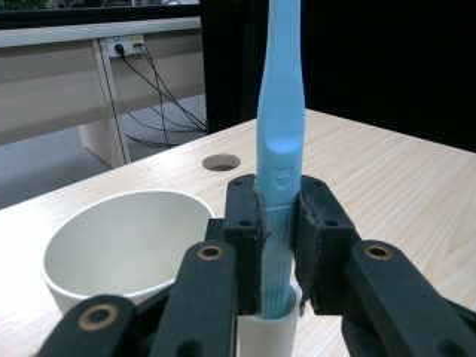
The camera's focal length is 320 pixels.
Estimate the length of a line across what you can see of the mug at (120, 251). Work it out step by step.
Actual size ≈ 7.4 cm
Opposite edges: (50, 289), (207, 205)
Apparent size = √((207 − 50)² + (289 − 205)²) = 178 px
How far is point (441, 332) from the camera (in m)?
0.048
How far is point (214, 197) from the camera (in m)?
0.346
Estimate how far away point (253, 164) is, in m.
0.411
